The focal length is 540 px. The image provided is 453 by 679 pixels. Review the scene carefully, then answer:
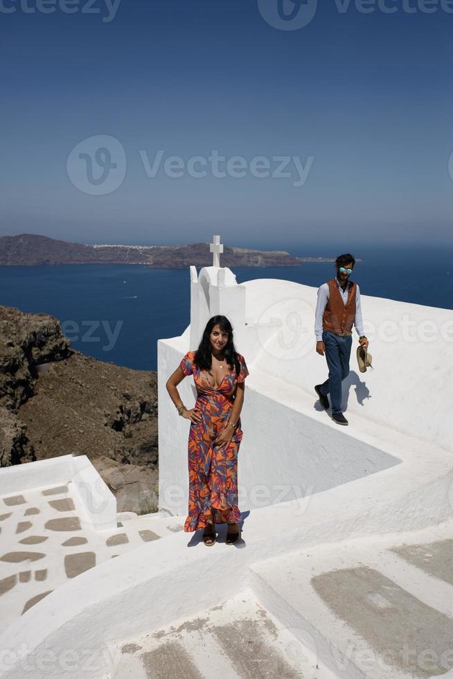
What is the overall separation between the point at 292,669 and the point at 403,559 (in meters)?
1.03

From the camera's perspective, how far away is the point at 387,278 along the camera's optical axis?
7775 centimetres

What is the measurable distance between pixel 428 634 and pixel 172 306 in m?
68.1

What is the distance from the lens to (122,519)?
23.3ft

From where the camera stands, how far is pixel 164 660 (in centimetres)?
231

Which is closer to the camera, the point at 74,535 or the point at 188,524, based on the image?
the point at 188,524

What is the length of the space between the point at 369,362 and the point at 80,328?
56.7m

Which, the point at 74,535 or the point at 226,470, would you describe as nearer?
the point at 226,470

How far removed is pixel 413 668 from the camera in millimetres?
2107

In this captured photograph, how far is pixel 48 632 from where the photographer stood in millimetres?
2242

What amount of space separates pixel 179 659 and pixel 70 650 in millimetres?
462

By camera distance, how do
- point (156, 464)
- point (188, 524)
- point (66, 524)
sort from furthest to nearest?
1. point (156, 464)
2. point (66, 524)
3. point (188, 524)

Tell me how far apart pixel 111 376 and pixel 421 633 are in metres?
19.5

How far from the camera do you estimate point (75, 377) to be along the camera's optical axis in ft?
65.9

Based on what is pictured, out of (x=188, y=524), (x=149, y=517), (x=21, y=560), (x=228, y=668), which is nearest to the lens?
(x=228, y=668)

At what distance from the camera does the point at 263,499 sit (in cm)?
627

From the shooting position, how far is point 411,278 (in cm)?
7638

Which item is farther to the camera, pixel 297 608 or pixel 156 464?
pixel 156 464

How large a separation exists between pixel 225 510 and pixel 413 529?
4.13 ft

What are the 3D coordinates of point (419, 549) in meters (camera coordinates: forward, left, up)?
(3.12, -1.12, -1.22)

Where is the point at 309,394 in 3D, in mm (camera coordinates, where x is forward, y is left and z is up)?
(6199, -962, -635)

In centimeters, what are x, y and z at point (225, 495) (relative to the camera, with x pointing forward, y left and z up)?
(298, 1, -86)

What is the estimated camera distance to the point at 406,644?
224 cm
